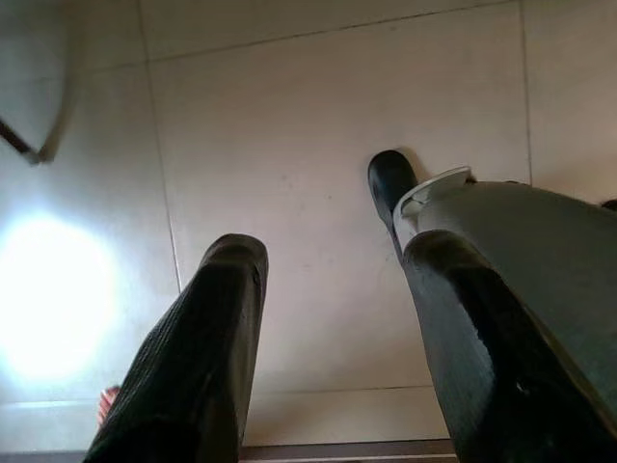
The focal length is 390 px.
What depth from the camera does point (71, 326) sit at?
0.707 meters

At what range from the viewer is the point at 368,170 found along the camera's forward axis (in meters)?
0.610

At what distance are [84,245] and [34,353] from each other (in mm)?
237

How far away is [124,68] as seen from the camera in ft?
2.039

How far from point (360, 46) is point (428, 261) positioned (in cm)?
56.5

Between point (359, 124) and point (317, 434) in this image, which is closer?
point (359, 124)

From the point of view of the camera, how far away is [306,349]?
0.661 metres

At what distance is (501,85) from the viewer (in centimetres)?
56.7

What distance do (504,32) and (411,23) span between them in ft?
0.433

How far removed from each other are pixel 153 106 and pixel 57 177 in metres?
0.212

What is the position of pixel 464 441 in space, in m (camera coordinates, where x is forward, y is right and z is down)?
(0.072, 0.028, 0.039)

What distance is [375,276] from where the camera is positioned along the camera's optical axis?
0.632 meters

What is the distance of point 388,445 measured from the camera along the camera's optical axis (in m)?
0.665

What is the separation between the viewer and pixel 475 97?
0.573m

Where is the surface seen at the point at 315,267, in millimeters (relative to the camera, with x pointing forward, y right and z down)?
(642, 6, 61)

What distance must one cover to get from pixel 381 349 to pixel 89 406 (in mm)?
550

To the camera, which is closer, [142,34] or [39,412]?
[142,34]

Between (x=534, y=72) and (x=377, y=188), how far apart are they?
276 millimetres

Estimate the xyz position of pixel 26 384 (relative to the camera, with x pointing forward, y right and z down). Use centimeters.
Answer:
(73.5, -53.6, 28.9)

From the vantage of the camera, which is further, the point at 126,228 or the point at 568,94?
the point at 126,228

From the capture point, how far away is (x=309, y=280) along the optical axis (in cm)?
64.6
